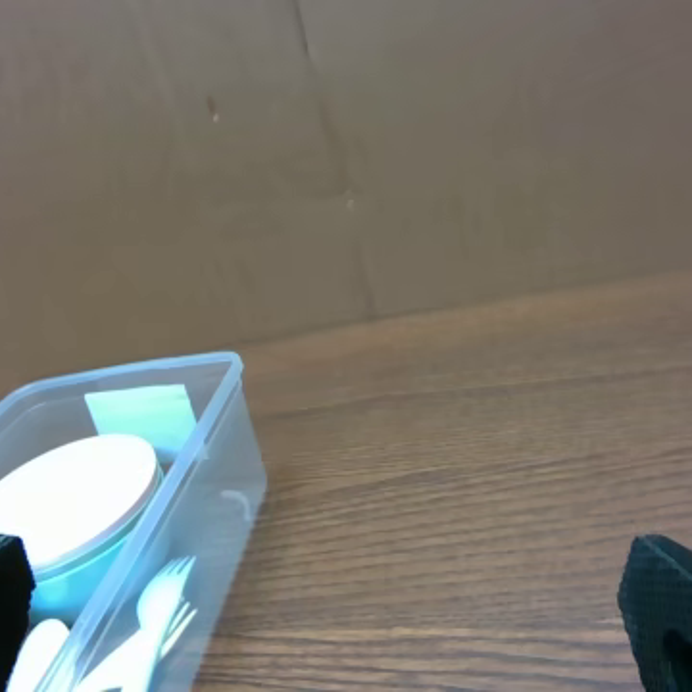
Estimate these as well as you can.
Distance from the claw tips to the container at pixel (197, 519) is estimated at 246 mm.
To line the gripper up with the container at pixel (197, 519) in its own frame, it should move 64 mm to the left and 148 mm down.
